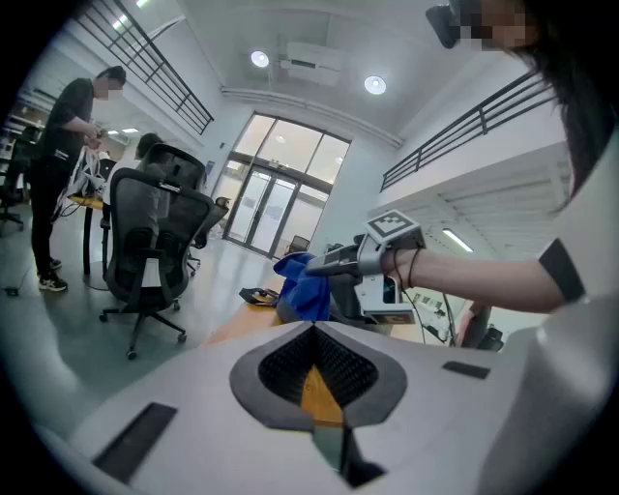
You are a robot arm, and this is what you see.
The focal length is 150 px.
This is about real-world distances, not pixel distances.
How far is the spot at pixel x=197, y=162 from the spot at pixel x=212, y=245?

They're about 3.24 metres apart.

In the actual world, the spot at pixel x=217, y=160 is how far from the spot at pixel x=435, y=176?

~5.54 metres

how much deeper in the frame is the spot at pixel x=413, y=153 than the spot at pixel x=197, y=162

2.01 metres behind.

